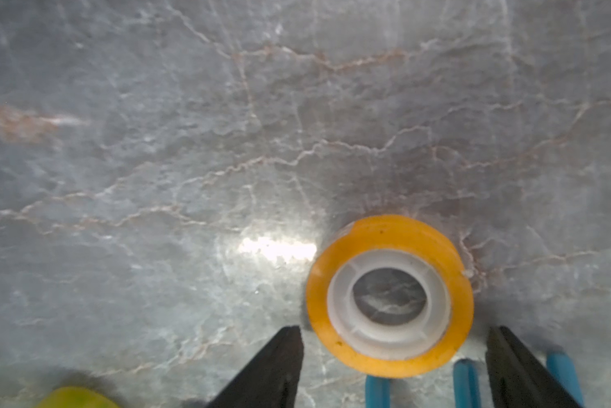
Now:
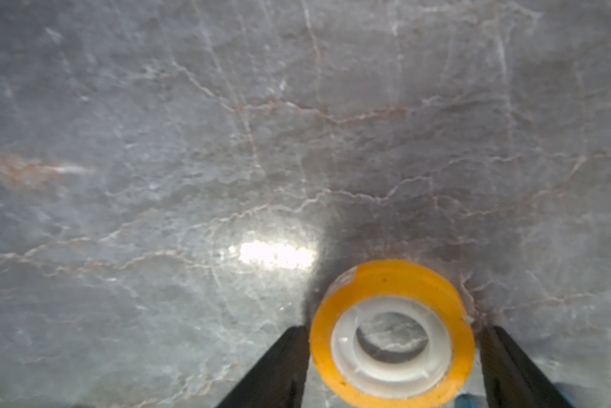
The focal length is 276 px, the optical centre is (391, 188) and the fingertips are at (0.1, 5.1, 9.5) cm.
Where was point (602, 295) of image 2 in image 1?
[605, 253]
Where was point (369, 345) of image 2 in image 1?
[366, 306]
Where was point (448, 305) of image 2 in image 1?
[447, 259]
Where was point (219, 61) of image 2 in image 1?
[215, 4]
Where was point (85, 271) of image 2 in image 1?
[80, 228]
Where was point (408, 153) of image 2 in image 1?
[406, 101]
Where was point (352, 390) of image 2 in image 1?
[349, 350]
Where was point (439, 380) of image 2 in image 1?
[437, 340]
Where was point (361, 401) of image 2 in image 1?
[357, 362]
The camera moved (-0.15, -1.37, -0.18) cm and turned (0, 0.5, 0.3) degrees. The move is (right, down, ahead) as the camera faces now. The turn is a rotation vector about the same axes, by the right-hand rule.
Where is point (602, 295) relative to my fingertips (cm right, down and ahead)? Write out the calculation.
Match in image 1: (605, 253)
Lens distortion: small
Corrected for the turn = (605, 253) rotated by (0, -0.5, -0.3) degrees = (602, 251)
Shift in y = 251 - 295 = -44 px
Pixels from centre = 251 - 188 = 63 px
Depth = (focal length * move down - pixels from centre * move ahead) / shift = (276 * (-1.37) - 63 * (-0.18)) / (-44) = (-378.12 - (-11.34)) / (-44) = -366.78 / (-44) = 8.3 cm
Right of the camera ≈ 6.4 cm
Down from the camera ≈ 3.0 cm
From the fingertips = (right, down, depth) - fingertips = (6.4, 3.0, 8.3) - (0.1, 5.1, 9.5) = (6.3, -2.1, -1.2) cm
Between the fingers? no
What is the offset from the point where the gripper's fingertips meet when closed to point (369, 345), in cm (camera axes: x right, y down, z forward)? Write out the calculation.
Match in image 1: (366, 306)
Lens distortion: small, but non-square pixels can throw off triangulation
Depth ≈ 10.0 cm
Right of the camera ≈ -0.8 cm
Down from the camera ≈ 5.3 cm
From the fingertips = (right, down, depth) - fingertips = (-0.8, 5.3, 10.0) - (0.1, 5.1, 9.5) = (-0.9, 0.2, 0.5) cm
Between the fingers? yes
